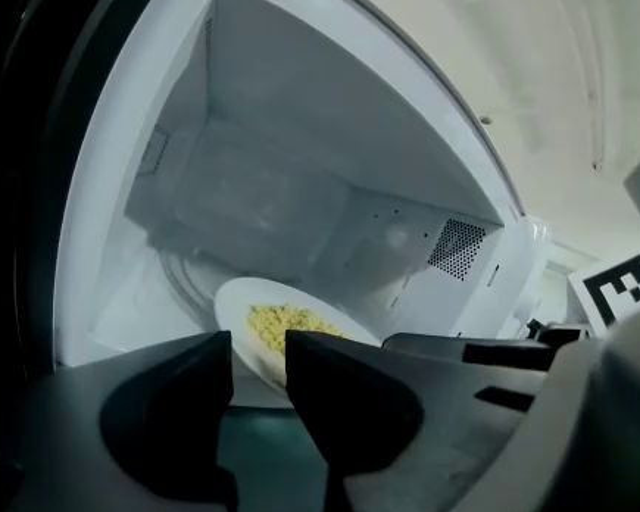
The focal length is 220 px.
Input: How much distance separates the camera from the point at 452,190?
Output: Approximately 19.3 cm.
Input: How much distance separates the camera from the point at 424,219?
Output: Approximately 27.6 cm.
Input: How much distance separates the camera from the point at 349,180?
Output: Approximately 37.7 cm.
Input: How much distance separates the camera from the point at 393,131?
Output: Approximately 13.6 cm.
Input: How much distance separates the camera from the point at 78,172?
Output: Approximately 4.2 cm.
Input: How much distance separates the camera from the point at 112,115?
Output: Approximately 4.3 cm.
